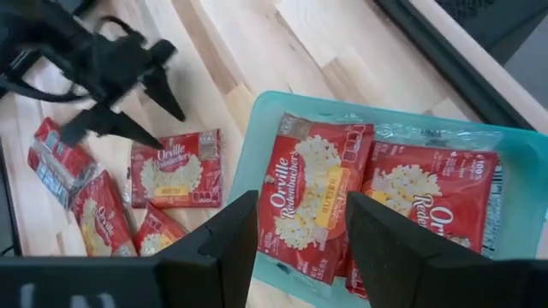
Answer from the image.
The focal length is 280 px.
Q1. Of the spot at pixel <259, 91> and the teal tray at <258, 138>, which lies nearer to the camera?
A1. the teal tray at <258, 138>

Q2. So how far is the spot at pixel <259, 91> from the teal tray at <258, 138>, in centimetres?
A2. 8.4 centimetres

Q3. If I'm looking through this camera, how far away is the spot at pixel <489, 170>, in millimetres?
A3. 216 millimetres

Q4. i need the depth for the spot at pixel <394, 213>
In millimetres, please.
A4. 84 millimetres

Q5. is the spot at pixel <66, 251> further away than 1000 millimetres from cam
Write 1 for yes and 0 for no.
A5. 0

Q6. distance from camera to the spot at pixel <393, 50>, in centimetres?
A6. 29.7 centimetres

